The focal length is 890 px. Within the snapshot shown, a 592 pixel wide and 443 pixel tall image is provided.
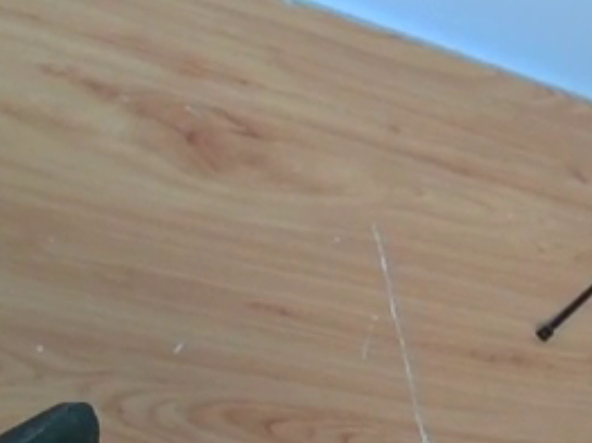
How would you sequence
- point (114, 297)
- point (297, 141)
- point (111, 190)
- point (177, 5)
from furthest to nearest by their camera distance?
point (177, 5) → point (297, 141) → point (111, 190) → point (114, 297)

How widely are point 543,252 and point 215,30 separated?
0.836ft

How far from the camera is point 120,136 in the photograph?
0.498 metres

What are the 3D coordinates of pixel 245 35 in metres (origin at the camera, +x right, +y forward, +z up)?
(-0.032, 0.591, 0.119)

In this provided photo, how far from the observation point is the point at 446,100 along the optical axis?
62.9 cm

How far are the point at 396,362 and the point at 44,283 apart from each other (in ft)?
0.608

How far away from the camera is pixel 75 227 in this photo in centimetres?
45.1

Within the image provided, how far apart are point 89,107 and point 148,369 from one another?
0.164 m

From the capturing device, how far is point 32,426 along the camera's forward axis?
13.4 cm

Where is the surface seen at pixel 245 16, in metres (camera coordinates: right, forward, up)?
(-0.033, 0.602, 0.133)

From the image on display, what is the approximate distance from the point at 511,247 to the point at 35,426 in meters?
0.464

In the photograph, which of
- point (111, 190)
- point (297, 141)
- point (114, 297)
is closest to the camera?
point (114, 297)

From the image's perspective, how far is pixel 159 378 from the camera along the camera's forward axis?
0.415 metres

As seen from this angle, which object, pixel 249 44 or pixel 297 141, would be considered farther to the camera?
pixel 249 44

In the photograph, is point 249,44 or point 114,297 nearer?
point 114,297

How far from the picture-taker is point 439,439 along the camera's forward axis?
0.450 metres

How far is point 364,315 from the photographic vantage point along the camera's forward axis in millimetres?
484

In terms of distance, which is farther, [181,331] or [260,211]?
[260,211]

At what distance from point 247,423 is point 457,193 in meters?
0.235

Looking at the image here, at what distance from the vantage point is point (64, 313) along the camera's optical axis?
0.419 m

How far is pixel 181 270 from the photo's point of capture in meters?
0.458

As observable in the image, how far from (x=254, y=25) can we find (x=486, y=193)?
189mm

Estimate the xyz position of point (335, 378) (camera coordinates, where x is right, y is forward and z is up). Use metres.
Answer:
(0.020, 0.450, -0.081)
